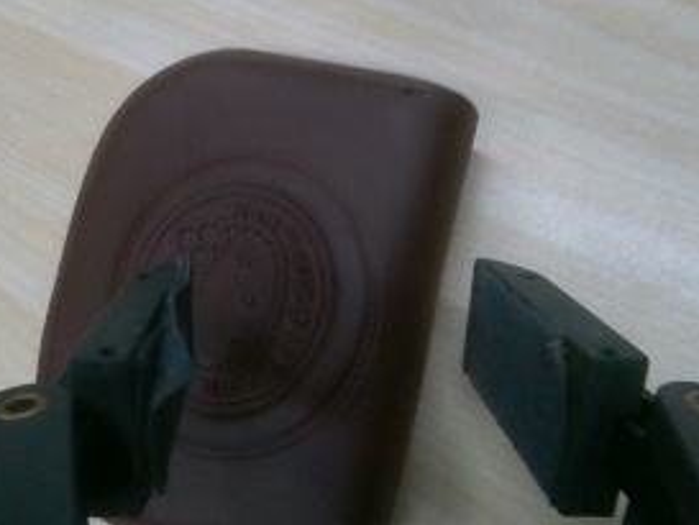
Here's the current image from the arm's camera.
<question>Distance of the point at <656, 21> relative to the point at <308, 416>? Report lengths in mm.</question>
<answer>I get 113 mm.</answer>
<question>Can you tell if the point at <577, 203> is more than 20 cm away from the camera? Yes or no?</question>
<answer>no</answer>
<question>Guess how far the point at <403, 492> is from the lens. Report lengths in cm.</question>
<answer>I'd say 12.2 cm.</answer>
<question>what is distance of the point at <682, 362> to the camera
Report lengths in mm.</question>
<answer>Estimated at 114 mm.</answer>
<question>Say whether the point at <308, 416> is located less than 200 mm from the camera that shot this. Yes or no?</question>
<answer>yes</answer>
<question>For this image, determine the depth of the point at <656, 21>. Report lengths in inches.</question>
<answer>The point at <656, 21> sits about 5.1 in away.</answer>
